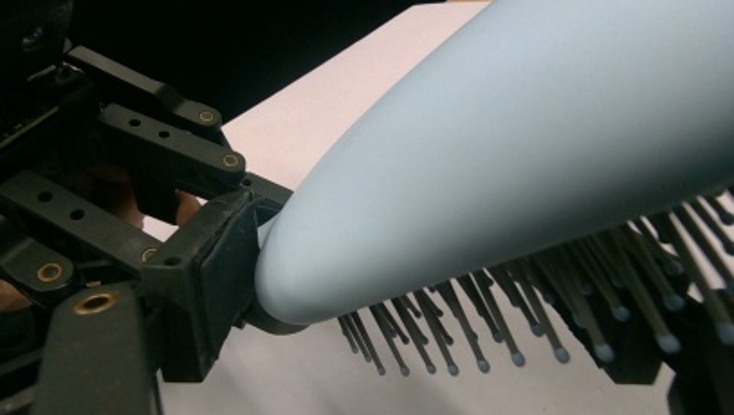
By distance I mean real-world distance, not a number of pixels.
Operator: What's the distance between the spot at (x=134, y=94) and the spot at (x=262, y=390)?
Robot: About 137 mm
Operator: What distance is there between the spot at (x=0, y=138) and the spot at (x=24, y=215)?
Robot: About 23 mm
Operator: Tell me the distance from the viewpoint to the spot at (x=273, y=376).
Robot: About 185 mm
